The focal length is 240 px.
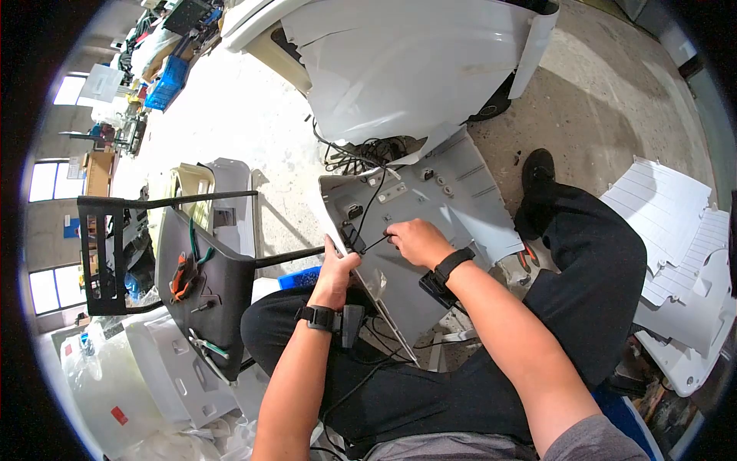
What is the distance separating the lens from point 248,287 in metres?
0.418

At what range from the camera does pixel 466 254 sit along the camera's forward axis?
0.342m

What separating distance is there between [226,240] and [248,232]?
0.115m

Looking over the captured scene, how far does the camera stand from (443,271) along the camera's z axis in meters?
0.340

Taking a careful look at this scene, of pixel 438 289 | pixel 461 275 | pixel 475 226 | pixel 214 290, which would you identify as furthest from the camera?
pixel 475 226

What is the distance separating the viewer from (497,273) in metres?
0.678

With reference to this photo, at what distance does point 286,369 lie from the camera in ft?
0.914

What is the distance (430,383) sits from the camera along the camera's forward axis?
0.330m

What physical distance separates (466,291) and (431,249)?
0.286ft

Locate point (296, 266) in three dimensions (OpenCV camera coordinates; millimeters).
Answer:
(-346, 90, 875)

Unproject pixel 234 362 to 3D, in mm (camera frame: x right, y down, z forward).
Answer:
(-373, 296, 443)

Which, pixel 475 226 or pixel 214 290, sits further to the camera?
pixel 475 226

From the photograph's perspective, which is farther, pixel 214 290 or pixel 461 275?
pixel 214 290

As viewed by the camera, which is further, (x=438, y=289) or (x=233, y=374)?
(x=233, y=374)

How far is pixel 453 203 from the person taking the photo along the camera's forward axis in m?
0.680

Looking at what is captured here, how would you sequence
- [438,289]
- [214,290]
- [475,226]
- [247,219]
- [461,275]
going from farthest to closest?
[247,219] → [475,226] → [214,290] → [438,289] → [461,275]

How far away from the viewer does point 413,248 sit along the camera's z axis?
378mm

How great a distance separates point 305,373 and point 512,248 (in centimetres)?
62.8

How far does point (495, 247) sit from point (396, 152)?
1.389ft

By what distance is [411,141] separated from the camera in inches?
28.40

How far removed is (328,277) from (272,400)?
0.681 feet

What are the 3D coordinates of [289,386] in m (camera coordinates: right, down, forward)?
(-0.132, 0.195, 0.262)

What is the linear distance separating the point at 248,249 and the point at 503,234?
0.987 metres
